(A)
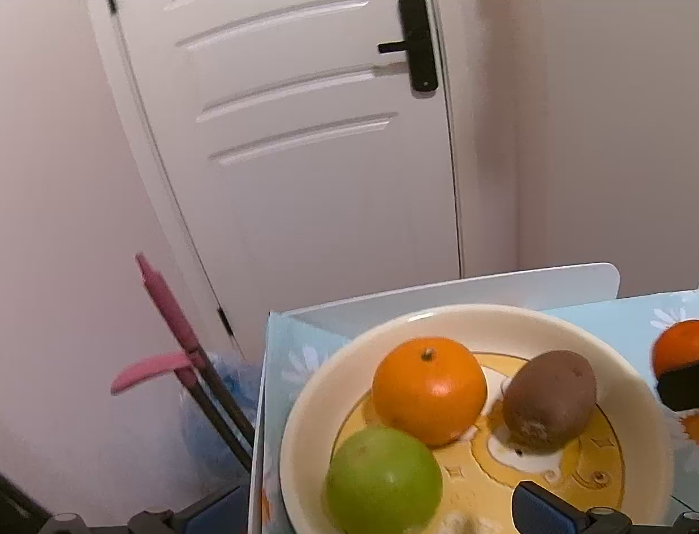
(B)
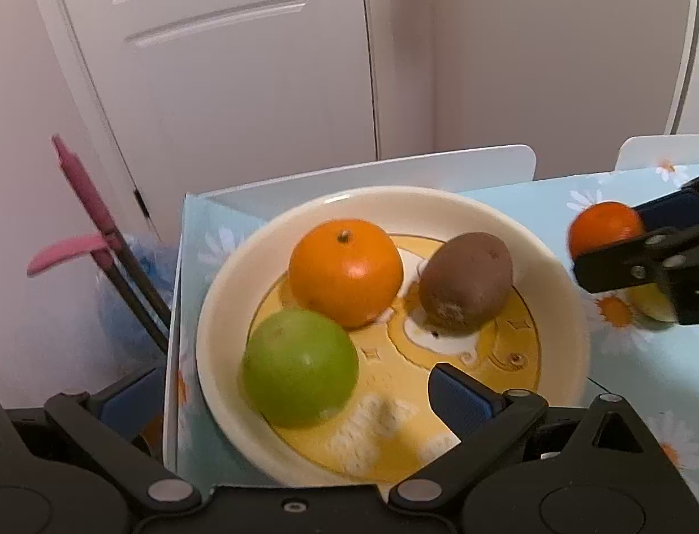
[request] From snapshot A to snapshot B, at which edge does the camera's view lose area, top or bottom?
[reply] top
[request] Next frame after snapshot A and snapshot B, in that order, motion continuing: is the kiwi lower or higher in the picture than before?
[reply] higher
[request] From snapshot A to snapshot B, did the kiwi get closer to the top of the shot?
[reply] yes
